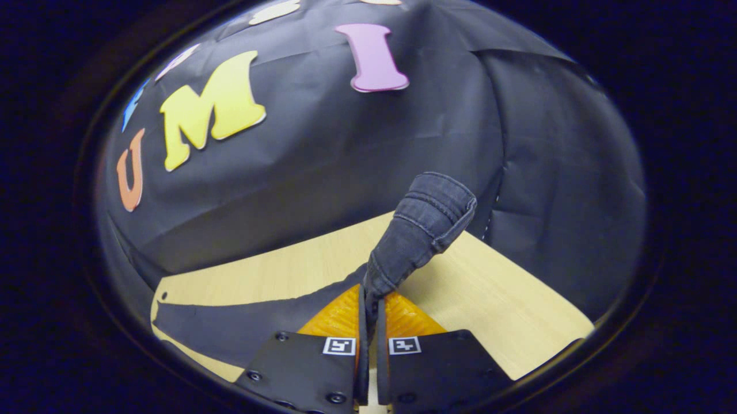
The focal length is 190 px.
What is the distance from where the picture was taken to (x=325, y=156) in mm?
401

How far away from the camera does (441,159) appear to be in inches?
19.48

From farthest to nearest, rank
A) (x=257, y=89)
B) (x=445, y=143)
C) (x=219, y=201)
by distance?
(x=445, y=143), (x=219, y=201), (x=257, y=89)

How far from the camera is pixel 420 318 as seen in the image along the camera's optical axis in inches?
3.45

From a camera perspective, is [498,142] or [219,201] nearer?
[219,201]

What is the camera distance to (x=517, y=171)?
0.482 m

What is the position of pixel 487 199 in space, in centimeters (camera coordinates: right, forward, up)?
(46.7, 61.8, 5.5)

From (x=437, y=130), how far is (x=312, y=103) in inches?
13.49

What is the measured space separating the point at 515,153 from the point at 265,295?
81.5cm

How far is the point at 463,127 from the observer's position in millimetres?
454

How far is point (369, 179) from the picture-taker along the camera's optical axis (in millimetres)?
466

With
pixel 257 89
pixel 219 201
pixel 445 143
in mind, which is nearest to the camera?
pixel 257 89

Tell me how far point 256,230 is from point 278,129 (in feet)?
0.940

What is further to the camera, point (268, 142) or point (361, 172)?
point (361, 172)

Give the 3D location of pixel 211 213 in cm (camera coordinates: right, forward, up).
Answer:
(-40.2, 33.9, -0.5)

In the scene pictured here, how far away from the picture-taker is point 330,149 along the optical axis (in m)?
0.400

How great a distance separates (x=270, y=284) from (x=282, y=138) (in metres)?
0.340

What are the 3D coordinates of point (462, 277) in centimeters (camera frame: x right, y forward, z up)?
(13.7, 23.2, -11.1)

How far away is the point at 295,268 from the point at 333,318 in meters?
0.261

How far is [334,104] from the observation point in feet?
1.155

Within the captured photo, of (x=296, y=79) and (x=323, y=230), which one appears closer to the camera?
(x=296, y=79)

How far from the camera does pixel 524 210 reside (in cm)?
51.4
